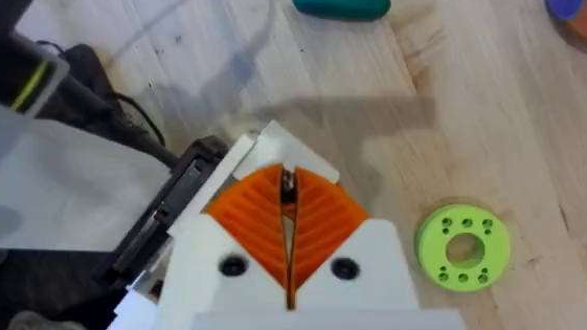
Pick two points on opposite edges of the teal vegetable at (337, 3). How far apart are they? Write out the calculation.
Actual size ≈ 9.0 cm
Edges: (293, 3), (390, 3)
Size in pixels = 390 − 293 = 97 px
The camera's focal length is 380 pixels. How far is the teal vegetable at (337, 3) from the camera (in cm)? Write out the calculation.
Depth = focal length × actual size / size in pixels = 380 × 9.0 / 97 = 35.3 cm
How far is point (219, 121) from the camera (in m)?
0.40
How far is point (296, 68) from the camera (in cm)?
38.8
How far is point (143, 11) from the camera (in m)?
0.40
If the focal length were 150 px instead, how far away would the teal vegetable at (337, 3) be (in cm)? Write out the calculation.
Depth = focal length × actual size / size in pixels = 150 × 9.0 / 97 = 13.9 cm
